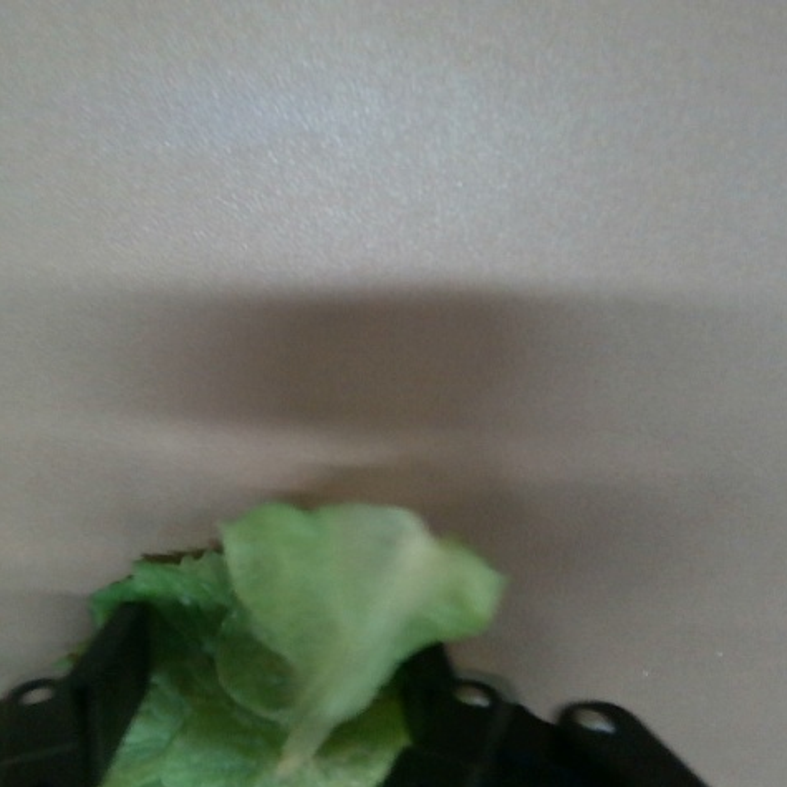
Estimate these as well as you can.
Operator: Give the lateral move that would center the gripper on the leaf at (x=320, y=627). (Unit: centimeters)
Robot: right by 1.0 cm
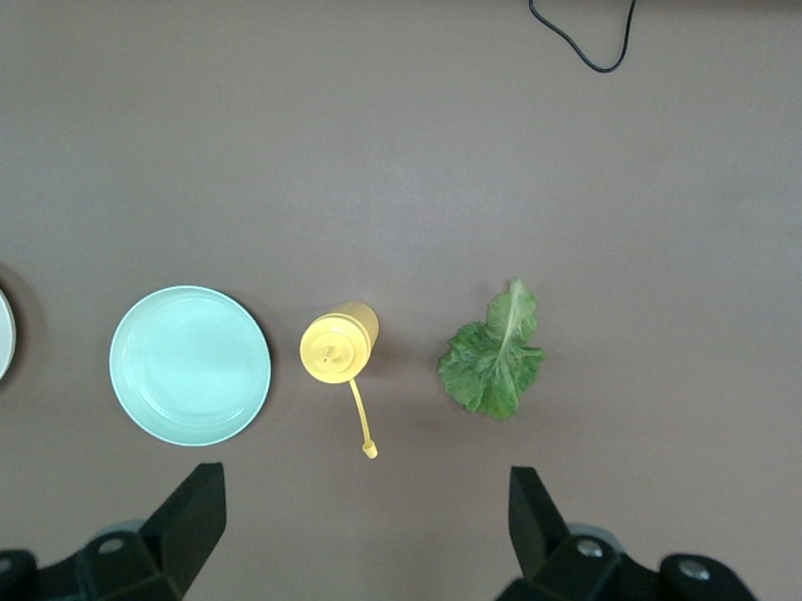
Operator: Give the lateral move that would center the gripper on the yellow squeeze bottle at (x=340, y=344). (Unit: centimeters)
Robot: left by 4.3 cm
